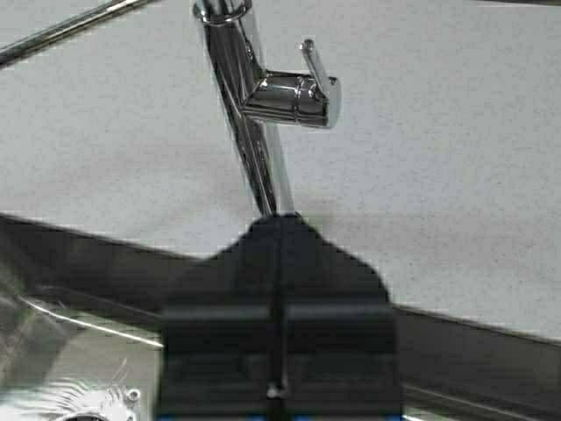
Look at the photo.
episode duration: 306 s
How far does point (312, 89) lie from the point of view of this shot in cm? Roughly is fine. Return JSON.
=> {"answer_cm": 38}
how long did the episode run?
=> The episode ran for 306 s.
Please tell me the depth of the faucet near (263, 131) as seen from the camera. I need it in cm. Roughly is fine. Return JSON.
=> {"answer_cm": 42}
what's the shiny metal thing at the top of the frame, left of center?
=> It's a chrome faucet with a lever on its side.
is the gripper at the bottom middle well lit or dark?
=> It's very dark, almost black, with little detail showing.
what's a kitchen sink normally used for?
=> washing dishes and rinsing food
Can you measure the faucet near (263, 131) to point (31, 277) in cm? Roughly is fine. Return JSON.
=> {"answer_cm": 44}
